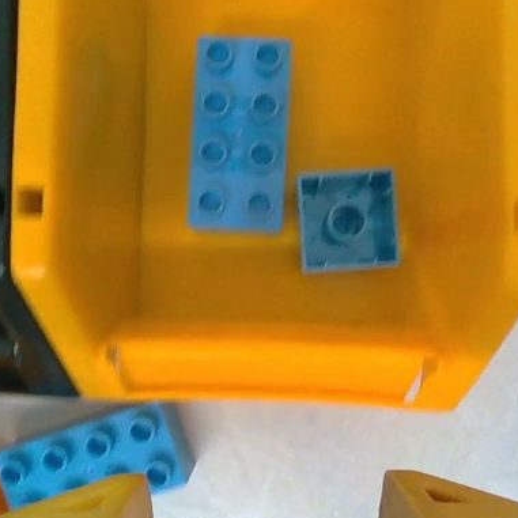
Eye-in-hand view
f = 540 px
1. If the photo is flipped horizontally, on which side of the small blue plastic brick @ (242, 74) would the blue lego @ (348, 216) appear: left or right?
Left
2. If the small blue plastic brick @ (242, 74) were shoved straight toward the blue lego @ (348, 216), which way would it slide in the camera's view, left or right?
Right
